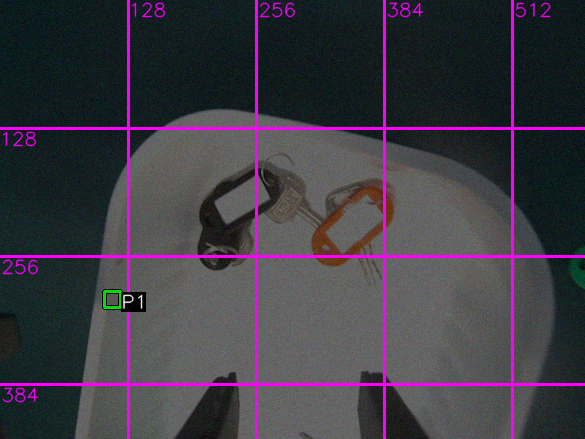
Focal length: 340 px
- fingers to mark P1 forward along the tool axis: 4.5 centimetres
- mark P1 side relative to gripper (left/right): left
